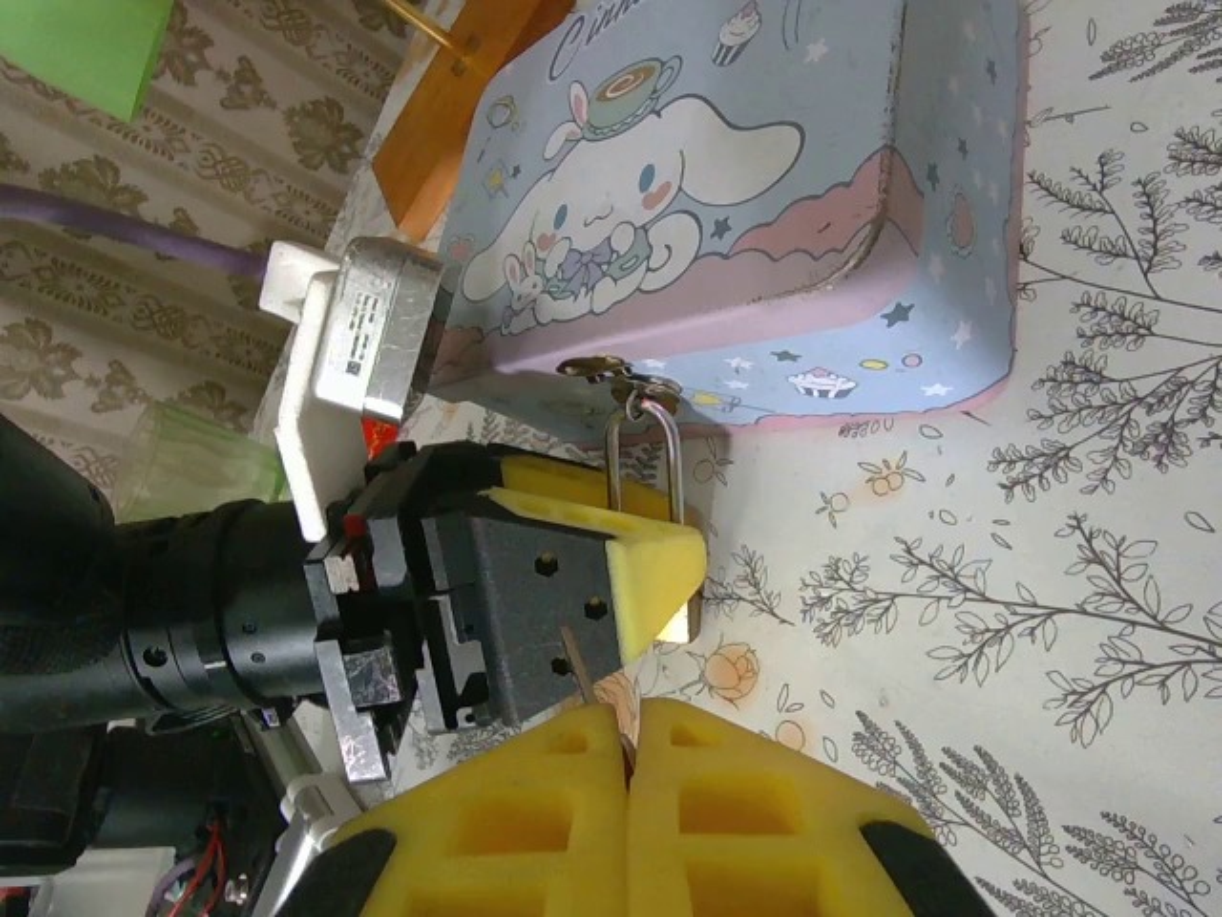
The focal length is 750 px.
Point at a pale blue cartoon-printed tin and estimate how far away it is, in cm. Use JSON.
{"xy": [753, 201], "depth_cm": 15.9}
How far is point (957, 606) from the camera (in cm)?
17.6
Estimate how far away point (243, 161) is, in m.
0.654
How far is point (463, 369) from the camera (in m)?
0.227
